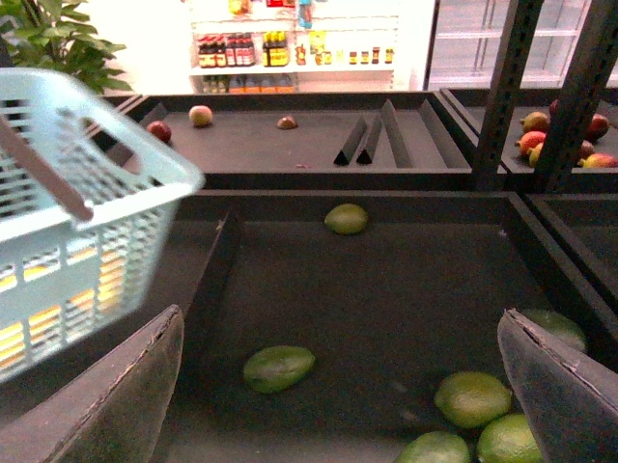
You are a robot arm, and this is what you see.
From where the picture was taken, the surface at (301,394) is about 52cm away.
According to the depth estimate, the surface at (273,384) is 51cm from the camera.
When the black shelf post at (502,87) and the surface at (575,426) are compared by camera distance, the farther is the black shelf post at (502,87).
